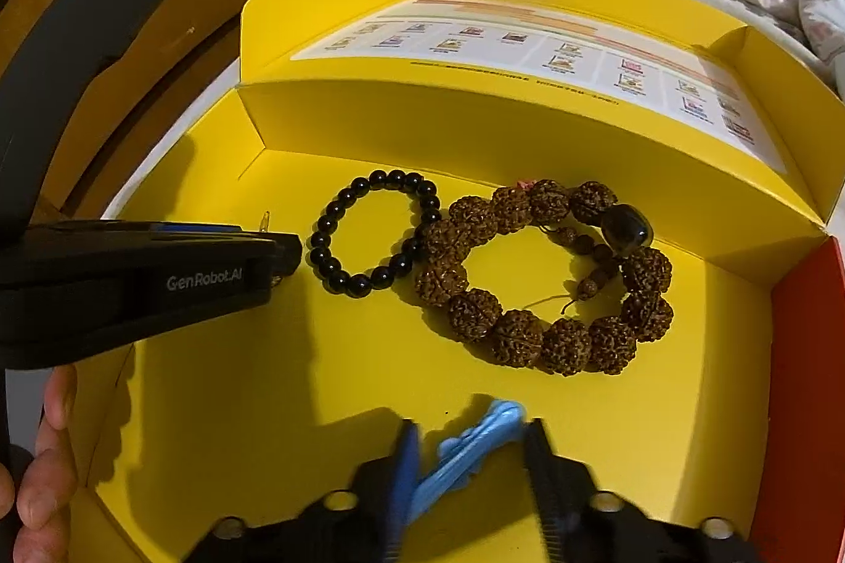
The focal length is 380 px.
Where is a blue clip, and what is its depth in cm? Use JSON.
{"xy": [462, 456], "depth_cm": 11.8}
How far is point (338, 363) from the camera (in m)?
0.145
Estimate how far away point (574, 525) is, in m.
0.073
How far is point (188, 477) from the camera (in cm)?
12.6
